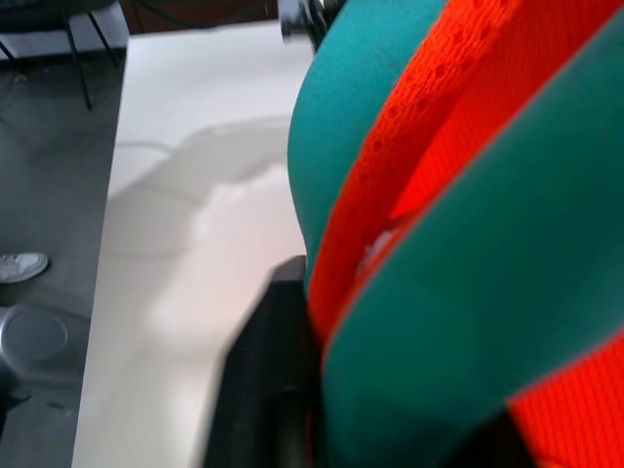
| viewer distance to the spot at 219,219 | 34.4 cm. |
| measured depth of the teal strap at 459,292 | 5.3 cm. |
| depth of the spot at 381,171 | 5.9 cm. |
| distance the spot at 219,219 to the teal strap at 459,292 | 30.8 cm. |
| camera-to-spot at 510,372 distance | 5.5 cm. |
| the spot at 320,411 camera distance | 6.1 cm. |
